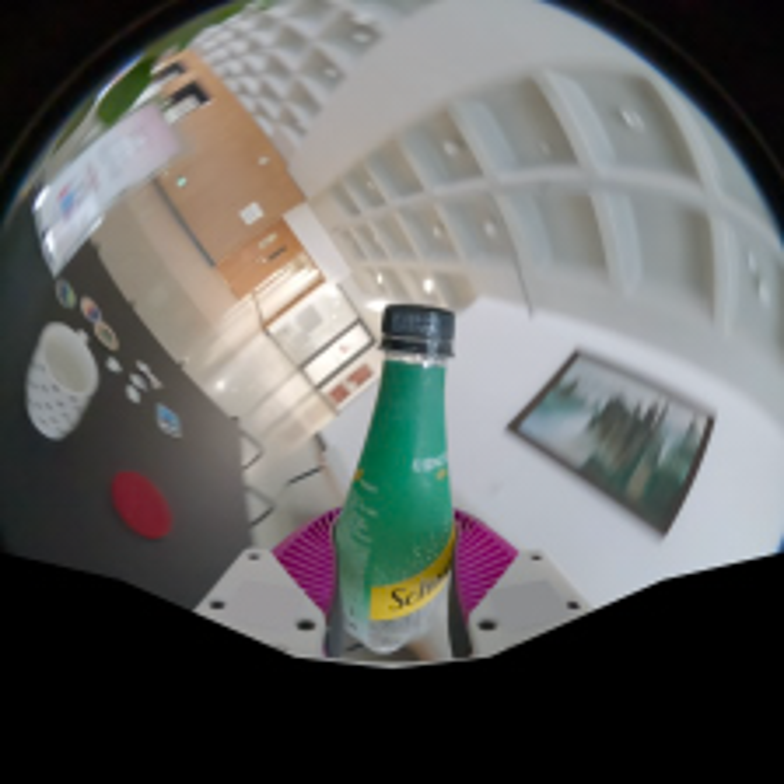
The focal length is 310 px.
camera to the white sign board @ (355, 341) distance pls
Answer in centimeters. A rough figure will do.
~709cm.
